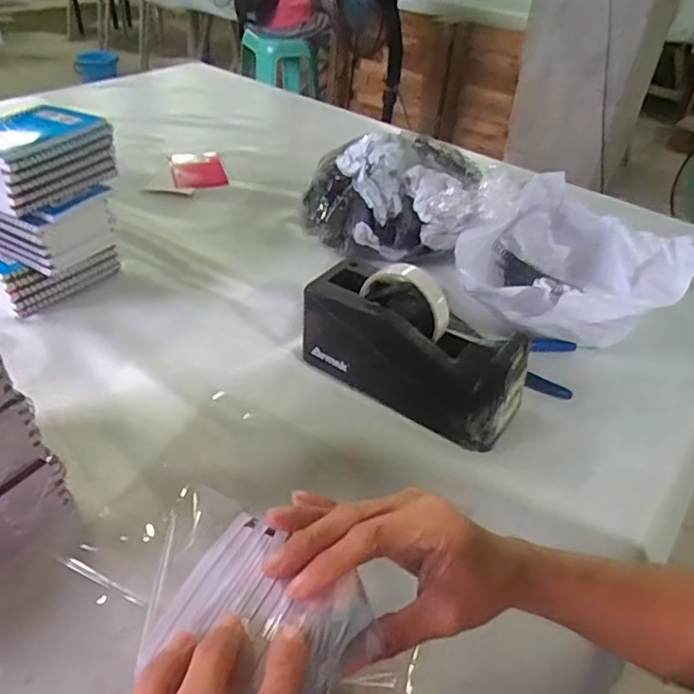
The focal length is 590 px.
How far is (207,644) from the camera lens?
23.2 centimetres

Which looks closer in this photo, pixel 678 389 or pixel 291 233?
pixel 678 389

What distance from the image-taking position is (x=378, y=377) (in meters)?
0.533

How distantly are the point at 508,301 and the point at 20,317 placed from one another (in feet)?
1.612

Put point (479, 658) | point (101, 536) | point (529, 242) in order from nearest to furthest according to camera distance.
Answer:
point (479, 658) < point (101, 536) < point (529, 242)

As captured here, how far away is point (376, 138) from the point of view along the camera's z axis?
0.658 m

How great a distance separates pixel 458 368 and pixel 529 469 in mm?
105

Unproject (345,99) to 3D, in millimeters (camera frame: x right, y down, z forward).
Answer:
(-7, -1020, 2431)

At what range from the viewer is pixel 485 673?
14.53 inches

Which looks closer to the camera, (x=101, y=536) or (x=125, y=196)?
(x=101, y=536)

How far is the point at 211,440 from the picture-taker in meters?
0.500

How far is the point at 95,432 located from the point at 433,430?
291 mm

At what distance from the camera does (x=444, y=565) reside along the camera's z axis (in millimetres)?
292

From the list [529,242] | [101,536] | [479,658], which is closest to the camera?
[479,658]

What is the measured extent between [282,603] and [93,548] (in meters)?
0.224

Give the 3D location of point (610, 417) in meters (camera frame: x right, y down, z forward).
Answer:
(0.246, 0.066, 0.554)

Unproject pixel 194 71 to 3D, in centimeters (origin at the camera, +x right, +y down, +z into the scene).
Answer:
(-31.1, -56.1, 119.8)

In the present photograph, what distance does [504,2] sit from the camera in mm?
2193

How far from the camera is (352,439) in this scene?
0.511 meters

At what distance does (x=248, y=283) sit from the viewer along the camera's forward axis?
0.677 meters

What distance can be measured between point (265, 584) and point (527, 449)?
1.031ft

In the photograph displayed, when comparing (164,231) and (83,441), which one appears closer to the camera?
(83,441)

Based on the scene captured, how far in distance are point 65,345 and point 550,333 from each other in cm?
48.2
